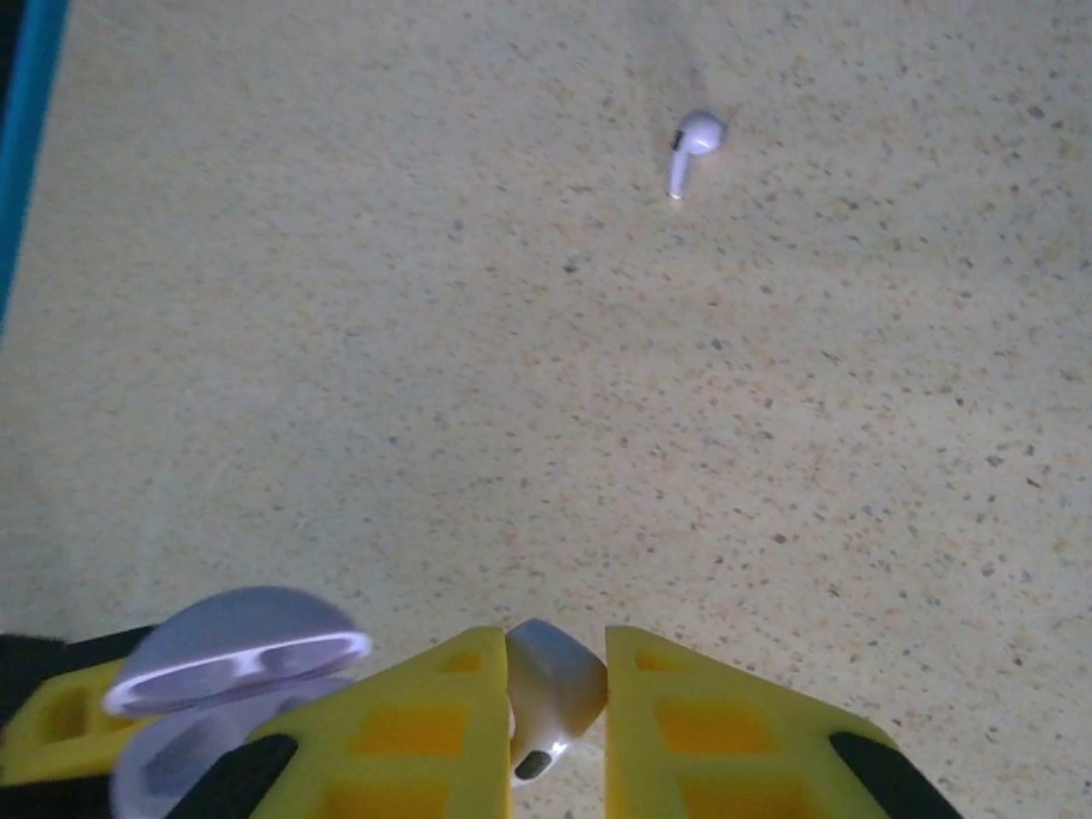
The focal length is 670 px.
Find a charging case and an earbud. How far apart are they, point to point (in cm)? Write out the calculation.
Charging case: at (248, 656), depth ≈ 12.8 cm
Earbud: at (700, 135), depth ≈ 25.2 cm
Gap in the image plane ≈ 19.1 cm
Depth gap = 25.2 − 12.8 = 12.4 cm
Distance = √(gap in the image plane² + depth gap²) = √(19.1² + 12.4²) = 22.8 cm
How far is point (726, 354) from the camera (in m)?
0.250
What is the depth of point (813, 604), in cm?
22.8
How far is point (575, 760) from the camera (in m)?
0.260
